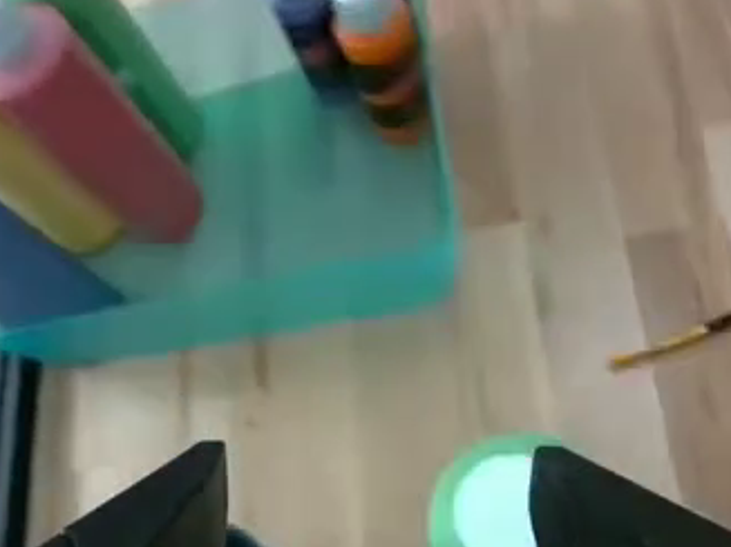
> With fingertips that can travel 6 inches in a straight line, would the gripper manage to reach the green bottle near [99, 21]?
no
> To avoid a collision with the pink bottle near [45, 79], should the gripper sidestep left or right?
right
> In the direction the gripper is pointing, would moving 3.9 inches take the fingertips beyond the pink bottle near [45, 79]?
no
